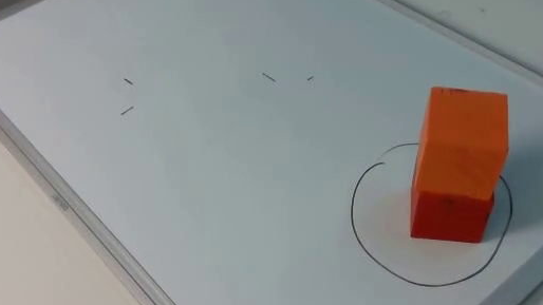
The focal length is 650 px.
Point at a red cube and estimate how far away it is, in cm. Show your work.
Location: (450, 215)
Opposite edges: (411, 214), (486, 219)
Size in the image = √((486 - 411)² + (219 - 214)²) = 75 px
True size ≈ 5.1 cm
Depth = focal length · true size / size in the image = 650 · 5.1 / 75 = 44.2 cm
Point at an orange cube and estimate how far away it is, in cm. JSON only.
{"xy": [464, 138], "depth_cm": 40.4}
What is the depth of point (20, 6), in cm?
71.1
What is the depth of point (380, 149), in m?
0.539
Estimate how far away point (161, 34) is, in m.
0.663
